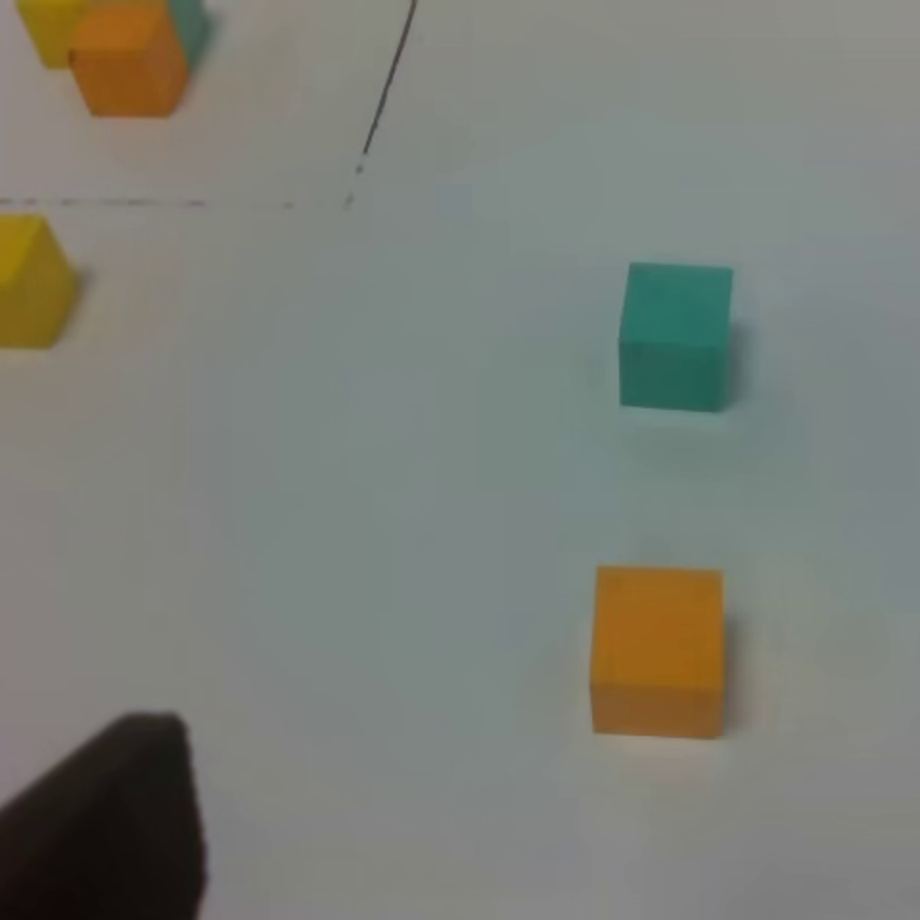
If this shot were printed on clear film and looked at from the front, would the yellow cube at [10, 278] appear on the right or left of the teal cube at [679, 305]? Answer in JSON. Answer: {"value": "left"}
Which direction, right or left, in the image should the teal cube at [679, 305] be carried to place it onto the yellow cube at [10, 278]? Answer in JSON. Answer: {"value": "left"}
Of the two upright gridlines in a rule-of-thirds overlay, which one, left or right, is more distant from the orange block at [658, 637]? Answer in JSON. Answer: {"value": "left"}
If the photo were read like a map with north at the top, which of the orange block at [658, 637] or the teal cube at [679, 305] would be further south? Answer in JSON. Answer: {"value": "the orange block"}
